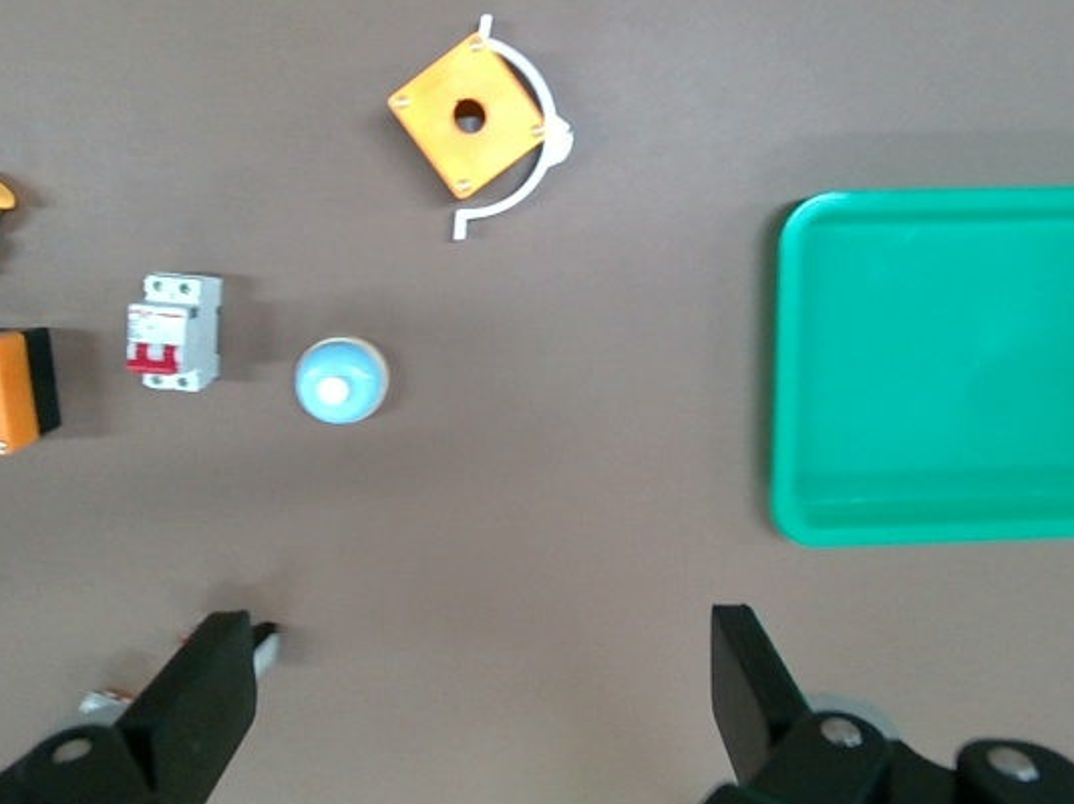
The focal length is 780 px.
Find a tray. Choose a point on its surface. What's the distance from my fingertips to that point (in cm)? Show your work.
Where the fingertips would meet: pixel (482, 622), depth ≈ 16.4 cm
Tray: pixel (974, 336), depth ≈ 58.5 cm
Forward = object depth - fingertip depth = 58.5 - 16.4 = 42.1 cm
Right of the fingertips ≈ 34.5 cm
Down from the fingertips ≈ -6.1 cm
Total distance = sqrt(forward^2 + right^2 + down^2) = sqrt(42.1^2 + 34.5^2 + (-6.1)^2) = 54.8 cm
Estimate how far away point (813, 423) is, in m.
0.593
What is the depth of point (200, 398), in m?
0.574
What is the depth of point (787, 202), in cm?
56.5
